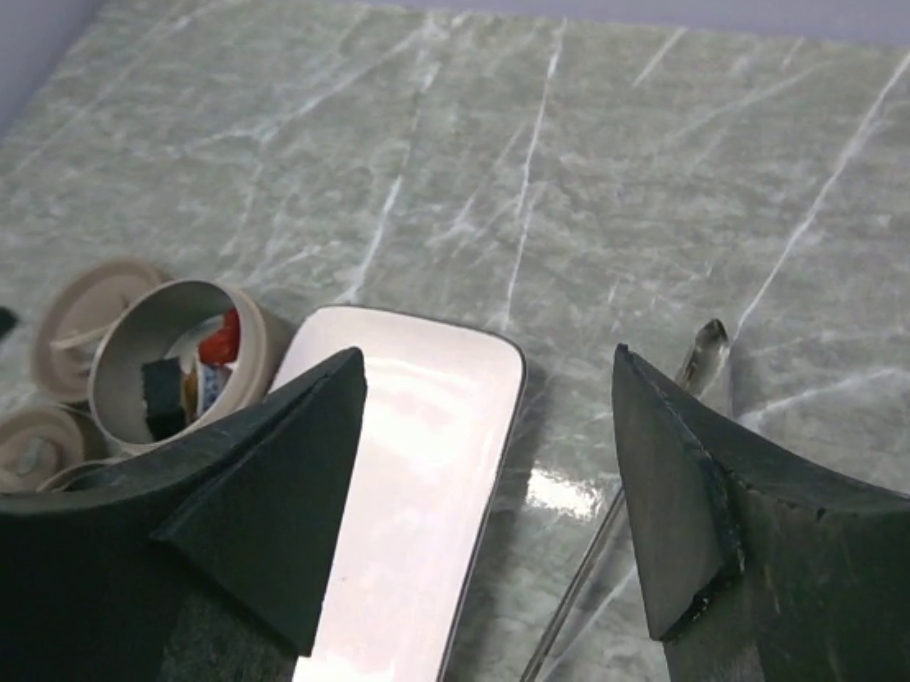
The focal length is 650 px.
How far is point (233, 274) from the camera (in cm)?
47.9
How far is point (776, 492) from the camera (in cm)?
6.8
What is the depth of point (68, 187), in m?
0.577
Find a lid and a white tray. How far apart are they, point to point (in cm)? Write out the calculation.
Lid: pixel (89, 305), depth ≈ 49.1 cm
White tray: pixel (446, 382), depth ≈ 37.1 cm
Offset across the image ≈ 28.9 cm
Depth offset = 49.1 - 37.1 = 12.0 cm
Straight-line distance = √(offset across the image² + depth offset²) = √(28.9² + 12.0²) = 31.3 cm
